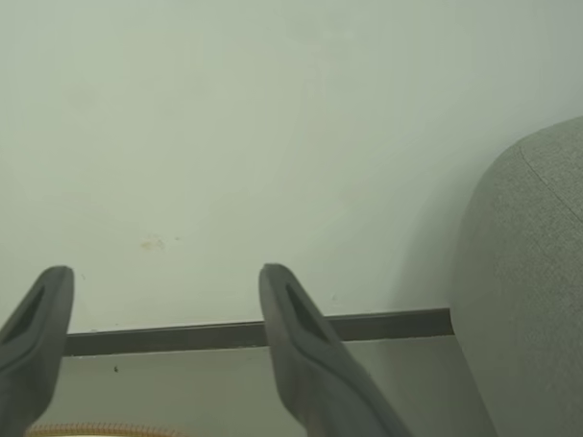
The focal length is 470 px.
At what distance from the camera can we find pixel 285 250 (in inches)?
24.92

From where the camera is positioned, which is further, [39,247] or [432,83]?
[39,247]

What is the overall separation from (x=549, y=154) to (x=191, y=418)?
0.505m

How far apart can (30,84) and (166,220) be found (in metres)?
0.235

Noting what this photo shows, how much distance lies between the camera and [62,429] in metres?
0.441

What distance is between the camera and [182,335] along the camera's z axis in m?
0.705

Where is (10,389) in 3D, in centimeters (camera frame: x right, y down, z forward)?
(-4.6, 2.8, 6.7)

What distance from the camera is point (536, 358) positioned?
0.366 m

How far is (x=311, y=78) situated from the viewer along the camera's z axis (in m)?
0.525

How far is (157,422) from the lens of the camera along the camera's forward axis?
1.996 ft

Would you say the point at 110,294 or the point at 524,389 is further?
the point at 110,294

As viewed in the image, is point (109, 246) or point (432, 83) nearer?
point (432, 83)

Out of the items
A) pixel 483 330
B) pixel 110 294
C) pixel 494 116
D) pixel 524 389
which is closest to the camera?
pixel 524 389

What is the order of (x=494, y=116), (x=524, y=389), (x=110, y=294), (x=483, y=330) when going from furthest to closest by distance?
(x=110, y=294)
(x=494, y=116)
(x=483, y=330)
(x=524, y=389)

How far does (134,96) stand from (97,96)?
0.046 m

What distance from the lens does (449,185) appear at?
23.19 inches

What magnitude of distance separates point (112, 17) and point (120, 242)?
0.287m

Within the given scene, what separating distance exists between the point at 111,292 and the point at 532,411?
53.8cm

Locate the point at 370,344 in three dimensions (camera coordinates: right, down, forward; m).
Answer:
(0.113, 0.182, 0.694)

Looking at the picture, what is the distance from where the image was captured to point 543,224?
1.282ft

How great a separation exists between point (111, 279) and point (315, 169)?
0.337 meters

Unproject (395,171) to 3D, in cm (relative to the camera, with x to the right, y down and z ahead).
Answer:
(11.6, -5.2, 57.9)

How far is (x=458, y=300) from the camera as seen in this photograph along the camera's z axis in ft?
1.787
